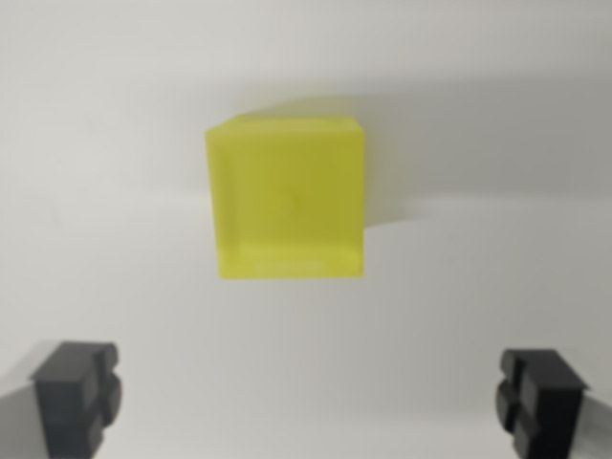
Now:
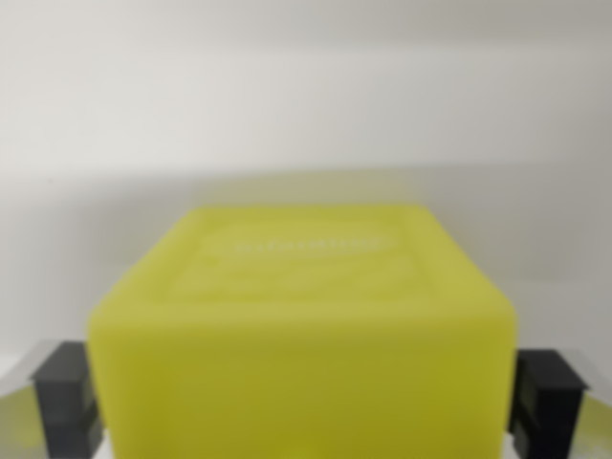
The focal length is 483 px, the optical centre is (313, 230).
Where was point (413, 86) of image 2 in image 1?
[341, 52]
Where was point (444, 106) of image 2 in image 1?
[356, 62]
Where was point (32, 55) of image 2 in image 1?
[153, 35]
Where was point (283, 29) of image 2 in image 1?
[276, 23]
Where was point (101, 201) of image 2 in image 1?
[183, 111]
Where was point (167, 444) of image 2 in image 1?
[228, 188]
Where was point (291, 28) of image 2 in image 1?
[280, 22]
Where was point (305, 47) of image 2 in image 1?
[287, 32]
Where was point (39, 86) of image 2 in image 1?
[156, 50]
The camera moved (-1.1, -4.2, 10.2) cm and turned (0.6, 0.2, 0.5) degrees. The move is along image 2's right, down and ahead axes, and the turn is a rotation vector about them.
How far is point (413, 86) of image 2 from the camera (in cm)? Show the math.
In image 1: (341, 52)
Lens distortion: small
Without the rotation = (341, 52) rotated by (-0.6, -0.2, -0.5) degrees = (338, 58)
Disparity in x = 338 - 413 = -75 px
Pixels from centre = 338 - 313 = 25 px
Depth = (focal length · move right - pixels from centre · move ahead) / disparity = (483 · (-1.1) - 25 · 10.2) / (-75) = (-531.3 - 255) / (-75) = -786.3 / (-75) = 10.5 cm
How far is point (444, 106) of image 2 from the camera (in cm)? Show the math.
In image 1: (356, 62)
Lens distortion: small
Without the rotation = (356, 62) rotated by (-0.6, -0.2, -0.5) degrees = (353, 67)
Disparity in x = 353 - 444 = -91 px
Pixels from centre = 353 - 313 = 40 px
Depth = (focal length · move right - pixels from centre · move ahead) / disparity = (483 · (-1.1) - 40 · 10.2) / (-91) = (-531.3 - 408) / (-91) = -939.3 / (-91) = 10.3 cm
